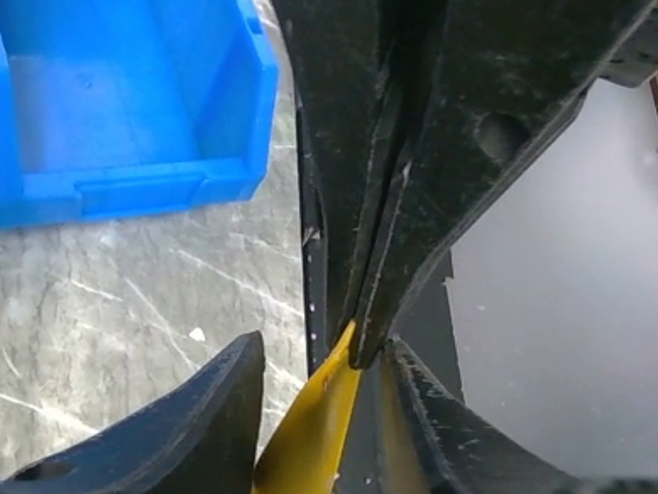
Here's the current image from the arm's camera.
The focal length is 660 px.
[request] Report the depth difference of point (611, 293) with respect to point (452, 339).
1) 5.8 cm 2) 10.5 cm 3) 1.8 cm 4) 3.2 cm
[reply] 2
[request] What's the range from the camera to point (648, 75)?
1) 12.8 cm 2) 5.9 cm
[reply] 1
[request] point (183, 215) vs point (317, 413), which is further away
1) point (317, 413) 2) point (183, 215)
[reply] 2
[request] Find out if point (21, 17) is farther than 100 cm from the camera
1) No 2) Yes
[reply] 1
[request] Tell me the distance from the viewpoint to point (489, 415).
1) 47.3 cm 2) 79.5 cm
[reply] 1
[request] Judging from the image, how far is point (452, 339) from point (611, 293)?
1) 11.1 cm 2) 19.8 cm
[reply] 2
